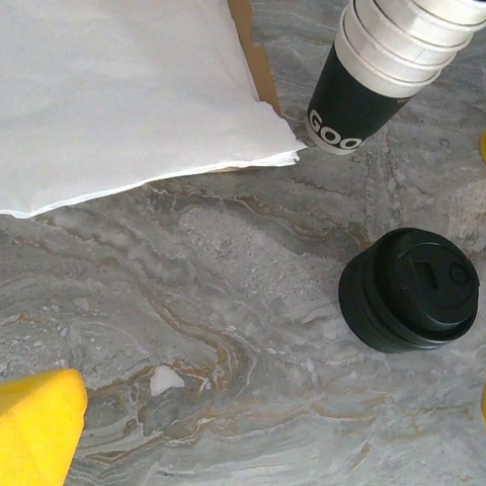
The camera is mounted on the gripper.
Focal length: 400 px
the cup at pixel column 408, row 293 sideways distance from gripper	3.3 inches to the right
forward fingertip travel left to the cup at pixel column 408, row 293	6.1 inches
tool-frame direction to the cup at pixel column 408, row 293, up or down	down
